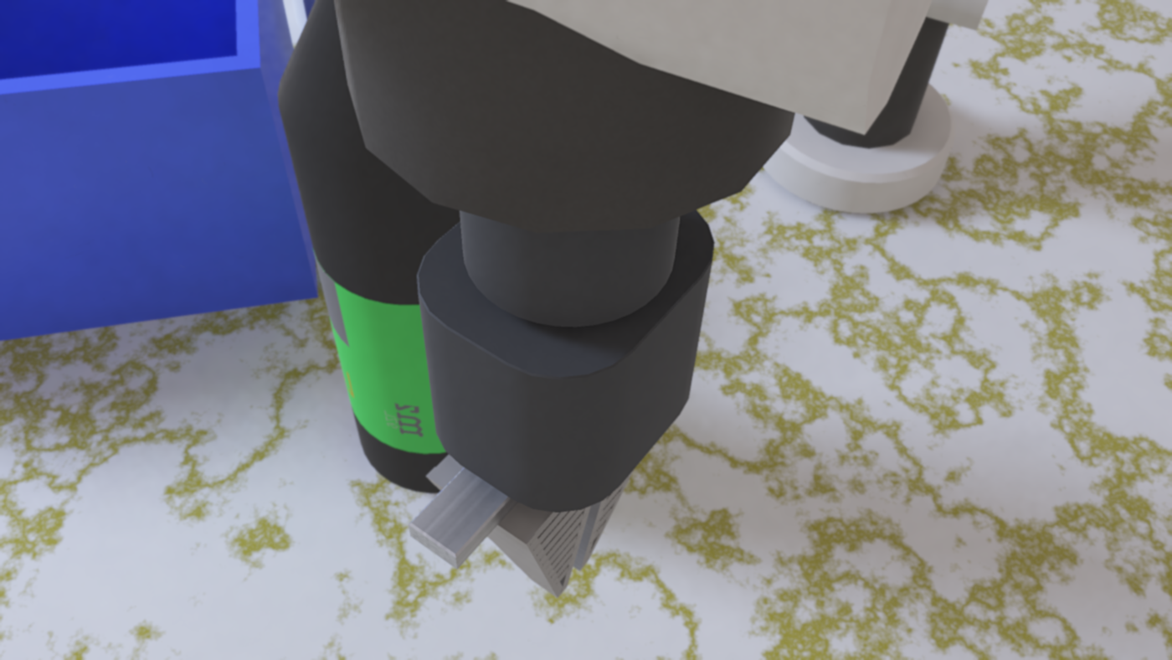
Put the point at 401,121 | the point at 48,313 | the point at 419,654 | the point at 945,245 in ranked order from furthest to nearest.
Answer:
1. the point at 945,245
2. the point at 48,313
3. the point at 419,654
4. the point at 401,121

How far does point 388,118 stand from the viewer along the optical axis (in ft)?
0.53

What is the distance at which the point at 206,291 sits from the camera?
2.039ft

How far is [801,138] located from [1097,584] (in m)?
0.32

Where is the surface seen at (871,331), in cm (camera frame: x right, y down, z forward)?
(17.0, 0.1, 64.4)

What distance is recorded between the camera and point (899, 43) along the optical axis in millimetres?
132

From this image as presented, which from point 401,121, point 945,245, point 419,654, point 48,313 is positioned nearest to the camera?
point 401,121

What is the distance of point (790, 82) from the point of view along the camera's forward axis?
12.1 centimetres

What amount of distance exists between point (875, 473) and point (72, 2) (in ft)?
1.83

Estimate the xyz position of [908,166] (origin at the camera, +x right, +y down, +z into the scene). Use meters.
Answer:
(0.204, -0.103, 0.683)

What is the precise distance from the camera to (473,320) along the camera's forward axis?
20.7cm

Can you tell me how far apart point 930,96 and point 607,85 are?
0.64 m

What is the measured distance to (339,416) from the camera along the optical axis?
59.4cm

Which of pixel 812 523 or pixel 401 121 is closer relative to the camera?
pixel 401 121

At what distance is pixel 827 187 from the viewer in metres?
0.69

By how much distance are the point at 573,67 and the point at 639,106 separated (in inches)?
0.44

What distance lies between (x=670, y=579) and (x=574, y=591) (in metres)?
0.05

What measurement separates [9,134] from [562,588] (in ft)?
1.23

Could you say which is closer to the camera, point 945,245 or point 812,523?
point 812,523

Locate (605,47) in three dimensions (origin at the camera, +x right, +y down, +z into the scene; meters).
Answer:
(0.002, -0.036, 0.137)

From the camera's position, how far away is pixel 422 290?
21.2 centimetres

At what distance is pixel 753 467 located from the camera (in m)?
0.58

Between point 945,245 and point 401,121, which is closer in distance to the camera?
point 401,121
